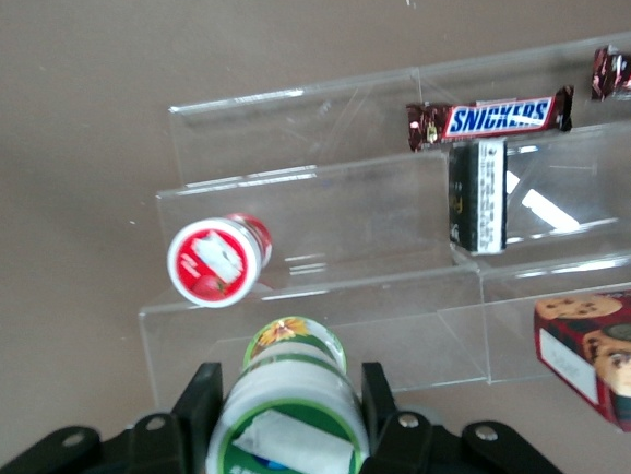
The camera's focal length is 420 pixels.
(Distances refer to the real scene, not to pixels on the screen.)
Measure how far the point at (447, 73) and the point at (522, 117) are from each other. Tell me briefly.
About 3.5 inches apart.
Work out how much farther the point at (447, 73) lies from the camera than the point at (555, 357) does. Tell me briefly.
Close to 6.2 inches.
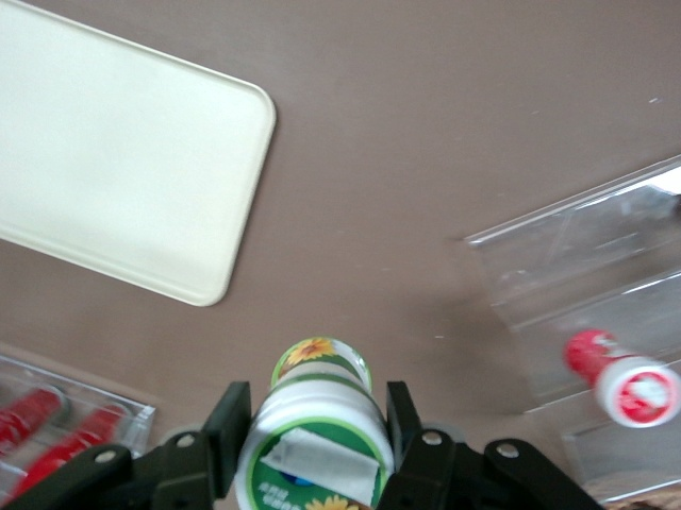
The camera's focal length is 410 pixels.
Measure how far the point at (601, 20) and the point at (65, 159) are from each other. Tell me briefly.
About 24.5 inches apart.
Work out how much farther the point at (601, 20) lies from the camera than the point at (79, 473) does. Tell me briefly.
Close to 13.2 inches.
